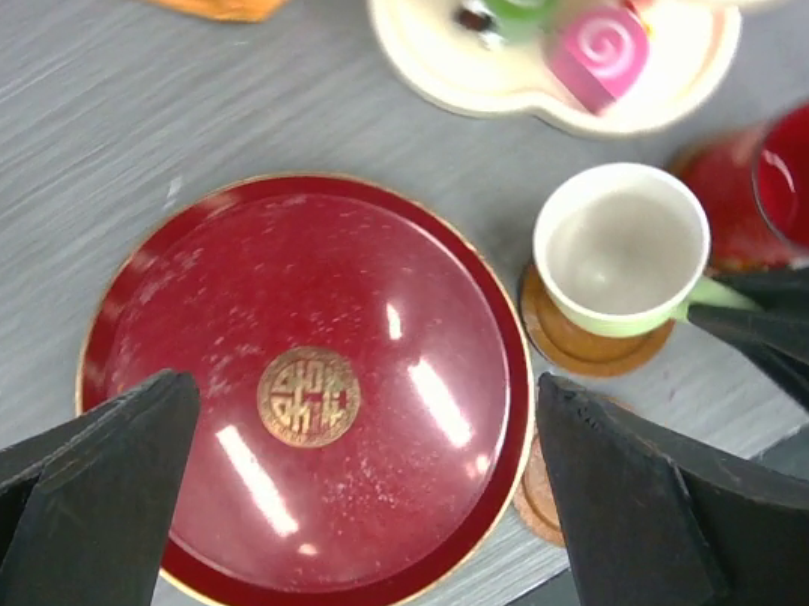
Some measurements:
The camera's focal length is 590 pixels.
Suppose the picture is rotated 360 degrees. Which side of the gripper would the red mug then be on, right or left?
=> right
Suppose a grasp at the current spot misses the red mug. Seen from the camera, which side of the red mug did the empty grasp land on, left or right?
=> left
